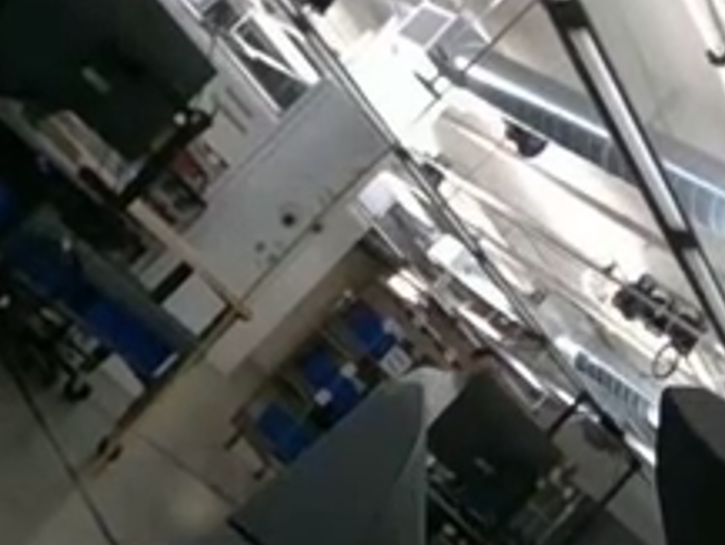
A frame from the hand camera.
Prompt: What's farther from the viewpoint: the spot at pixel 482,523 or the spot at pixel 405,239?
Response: The spot at pixel 405,239

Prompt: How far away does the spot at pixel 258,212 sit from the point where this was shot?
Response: Roughly 430 centimetres

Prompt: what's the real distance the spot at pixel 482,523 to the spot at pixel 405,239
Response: Roughly 150 centimetres

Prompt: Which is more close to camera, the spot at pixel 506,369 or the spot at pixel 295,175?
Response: The spot at pixel 295,175

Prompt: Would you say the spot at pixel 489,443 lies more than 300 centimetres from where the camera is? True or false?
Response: True

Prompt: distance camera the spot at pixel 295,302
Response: Roughly 531 centimetres

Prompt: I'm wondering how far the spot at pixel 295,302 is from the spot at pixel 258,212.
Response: Roughly 109 centimetres

